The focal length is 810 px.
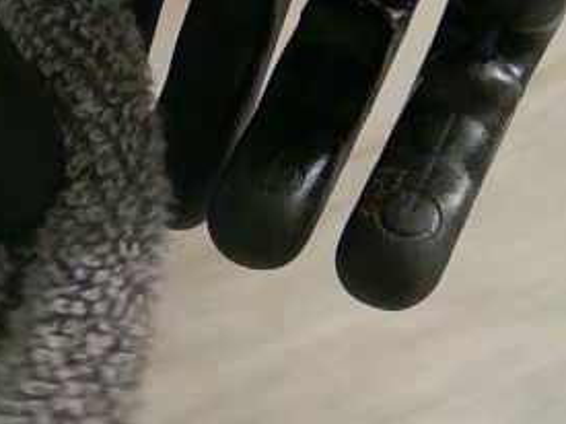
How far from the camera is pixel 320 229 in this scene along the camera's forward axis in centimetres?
62.6

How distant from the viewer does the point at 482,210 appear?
0.661 m

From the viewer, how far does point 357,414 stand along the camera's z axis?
0.571 m

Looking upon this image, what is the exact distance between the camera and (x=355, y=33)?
0.367 metres

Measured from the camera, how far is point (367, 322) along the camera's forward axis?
601 millimetres

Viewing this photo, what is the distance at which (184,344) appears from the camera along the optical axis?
0.565 meters

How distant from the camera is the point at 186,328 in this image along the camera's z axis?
22.47 inches

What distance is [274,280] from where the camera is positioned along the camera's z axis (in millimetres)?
599

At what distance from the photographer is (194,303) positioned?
0.579 m
